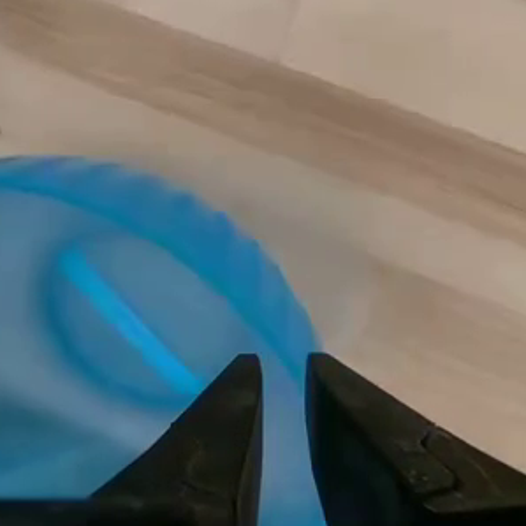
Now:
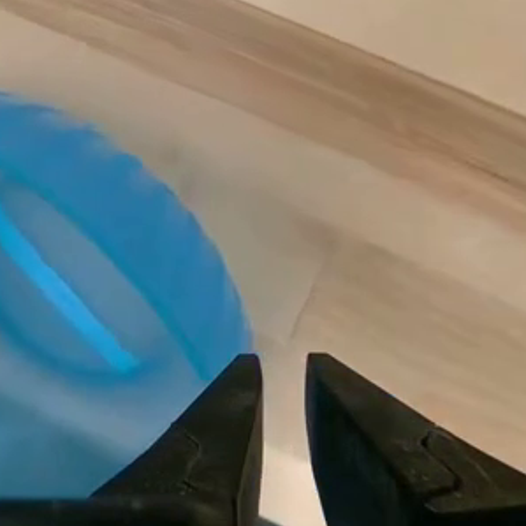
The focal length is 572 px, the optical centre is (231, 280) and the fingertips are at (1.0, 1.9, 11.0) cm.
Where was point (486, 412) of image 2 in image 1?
[523, 416]
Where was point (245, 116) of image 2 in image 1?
[314, 171]
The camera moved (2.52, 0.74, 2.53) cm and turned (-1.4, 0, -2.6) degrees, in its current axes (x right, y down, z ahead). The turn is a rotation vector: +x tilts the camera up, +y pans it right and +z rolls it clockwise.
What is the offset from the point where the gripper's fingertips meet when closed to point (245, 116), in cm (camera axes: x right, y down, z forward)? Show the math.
Match in image 1: (314, 171)
Lens distortion: small
With the camera's turn undone = (314, 171) rotated by (1.4, 0, 2.6) degrees = (320, 160)
Disparity in x = 320 - 245 = 75 px
Pixels from centre = 320 - 231 = 89 px
Depth = (focal length · move right - pixels from centre · move ahead) / disparity = (572 · 2.52 - 89 · 2.53) / 75 = (1441.44 - 225.17) / 75 = 1216.27 / 75 = 16.2 cm
Right of the camera = (x - centre x) · depth / focal length = (245 - 231) · 16.2 / 572 = 0.4 cm
Down from the camera = (y - centre y) · depth / focal length = (116 - 280) · 16.2 / 572 = -4.6 cm
From the fingertips = (right, down, depth) - fingertips = (0.4, -4.6, 16.2) - (1.0, 1.9, 11.0) = (-0.6, -6.5, 5.2) cm
Would the fingertips close on that exact spot? no
